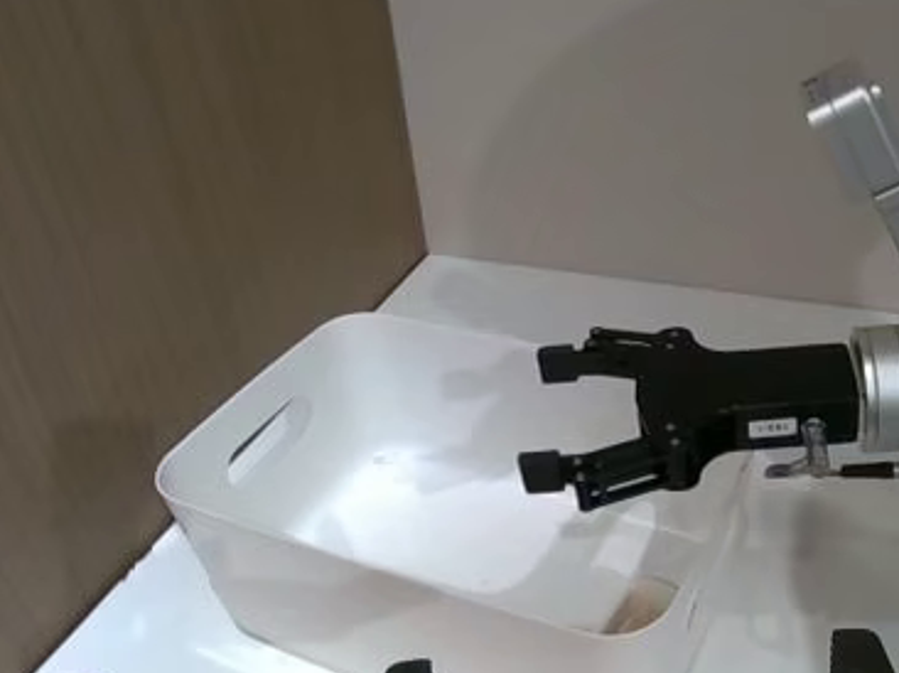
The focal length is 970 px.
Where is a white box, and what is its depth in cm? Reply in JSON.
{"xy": [352, 507], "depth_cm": 65.9}
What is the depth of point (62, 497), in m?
0.568
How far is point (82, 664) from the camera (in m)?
0.573
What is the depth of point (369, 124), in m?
0.815
